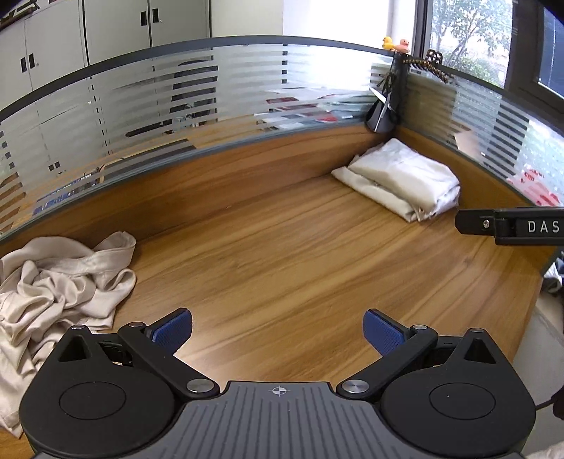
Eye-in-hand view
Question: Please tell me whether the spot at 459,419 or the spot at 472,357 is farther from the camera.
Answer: spot at 472,357

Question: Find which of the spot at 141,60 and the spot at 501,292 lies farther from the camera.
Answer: spot at 501,292

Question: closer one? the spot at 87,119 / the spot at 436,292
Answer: spot at 87,119

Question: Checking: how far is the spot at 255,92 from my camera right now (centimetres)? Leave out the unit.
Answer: 44.6

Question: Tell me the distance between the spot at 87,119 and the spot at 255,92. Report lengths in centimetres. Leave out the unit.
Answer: 31.3

